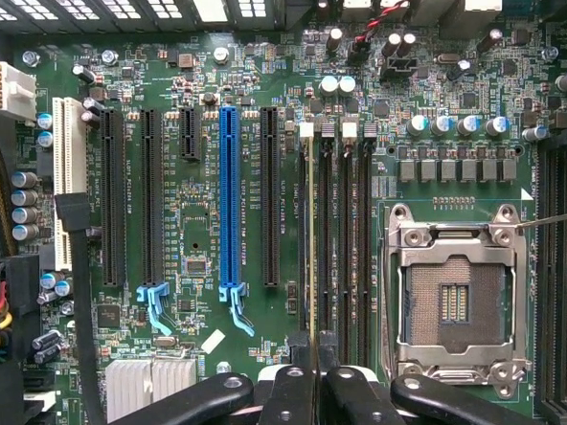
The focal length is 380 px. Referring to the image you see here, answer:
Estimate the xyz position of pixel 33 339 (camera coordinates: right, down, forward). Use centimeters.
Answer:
(-13.0, 6.6, 19.4)

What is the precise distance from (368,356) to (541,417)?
0.097 metres

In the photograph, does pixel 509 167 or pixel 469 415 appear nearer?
pixel 469 415

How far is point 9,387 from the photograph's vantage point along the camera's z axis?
6.70 inches

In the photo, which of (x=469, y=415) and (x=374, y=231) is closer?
(x=469, y=415)

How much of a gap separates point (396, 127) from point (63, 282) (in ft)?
0.620

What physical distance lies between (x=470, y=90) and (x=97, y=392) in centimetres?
25.3

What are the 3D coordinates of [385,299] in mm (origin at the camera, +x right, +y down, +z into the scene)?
(53, 45, 193)

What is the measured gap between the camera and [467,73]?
0.194 meters

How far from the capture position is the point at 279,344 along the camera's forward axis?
19.8 cm

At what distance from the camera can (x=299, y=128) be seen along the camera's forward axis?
19.6 centimetres

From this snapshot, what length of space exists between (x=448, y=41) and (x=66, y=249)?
221 millimetres

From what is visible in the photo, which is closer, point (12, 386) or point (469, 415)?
point (469, 415)

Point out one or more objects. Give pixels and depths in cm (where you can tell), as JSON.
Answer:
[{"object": "processor socket", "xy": [457, 302], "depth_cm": 19.5}, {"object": "ram", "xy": [312, 221]}]

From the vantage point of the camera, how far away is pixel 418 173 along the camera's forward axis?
0.636ft

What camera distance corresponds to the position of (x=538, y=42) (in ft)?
0.637

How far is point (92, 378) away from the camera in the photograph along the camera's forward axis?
0.197 metres

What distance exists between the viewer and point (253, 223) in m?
0.198
